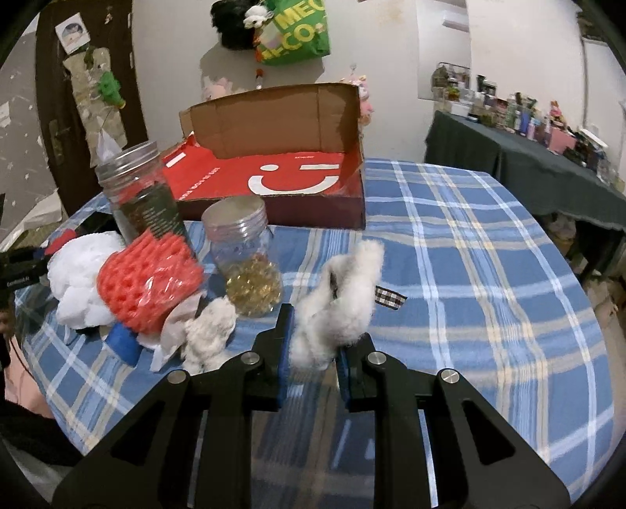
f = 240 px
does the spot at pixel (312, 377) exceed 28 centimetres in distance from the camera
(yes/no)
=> no
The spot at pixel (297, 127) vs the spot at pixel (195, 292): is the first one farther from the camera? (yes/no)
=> yes
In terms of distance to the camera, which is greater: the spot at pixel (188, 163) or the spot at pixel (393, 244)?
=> the spot at pixel (188, 163)
